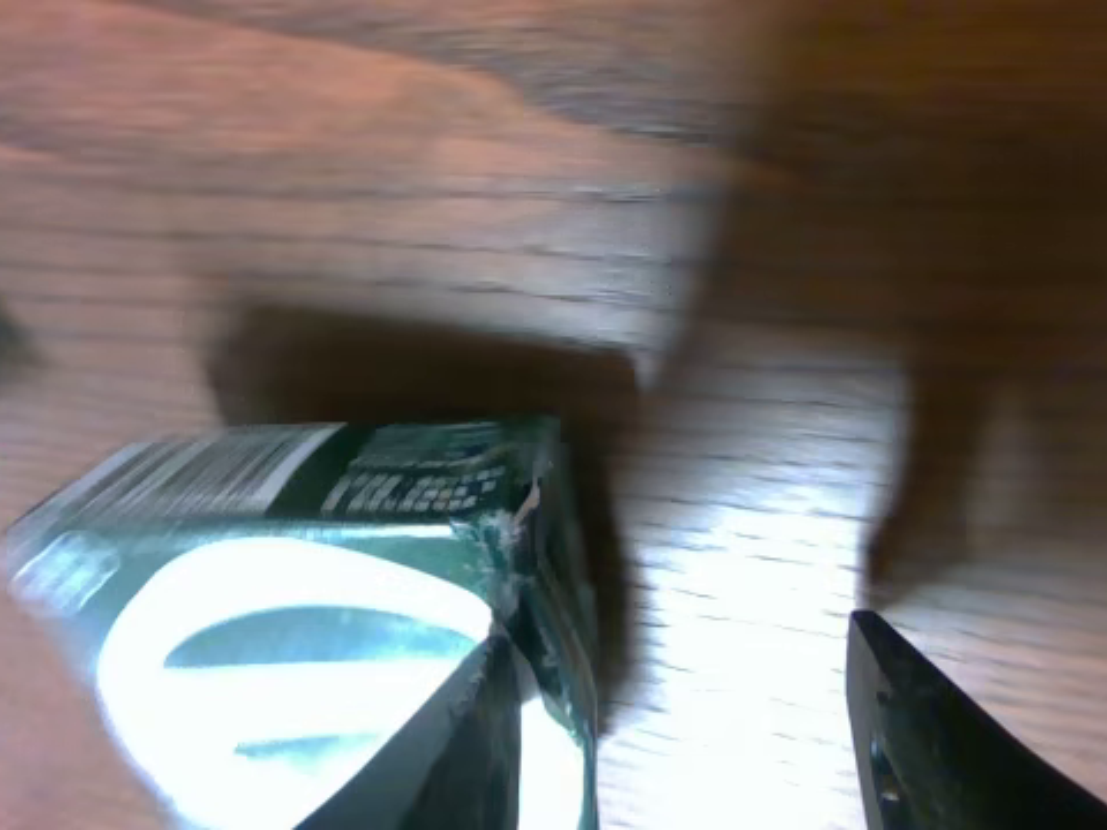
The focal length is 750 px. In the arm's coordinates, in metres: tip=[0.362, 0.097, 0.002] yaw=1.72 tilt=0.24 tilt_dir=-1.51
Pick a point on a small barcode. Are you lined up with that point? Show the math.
Small barcode: at (217, 473)
Where the gripper would land: (689, 609)
Gap right in the picture ≈ -0.058 m
Gap up in the picture ≈ 0.024 m
Picture right, in the arm's axes = (cos(yaw), sin(yaw)) = (cos(1.72), sin(1.72)) = (-0.149, 0.989)
Picture up, in the arm's axes = (-sin(yaw), cos(yaw)) = (-0.989, -0.149)
Move = gap right × picture right + gap up × picture up = -0.058 × (-0.149, 0.989) + 0.024 × (-0.989, -0.149) = (-0.015, -0.061) m
New position = tip + move = (0.362, 0.097) + (-0.015, -0.061) = (0.347, 0.036) m
Distance to move = √((-0.015)² + (-0.061)²) = 0.063 m
Lined up (within 0.02 m)? 0.063 ≥ 0.02, so no
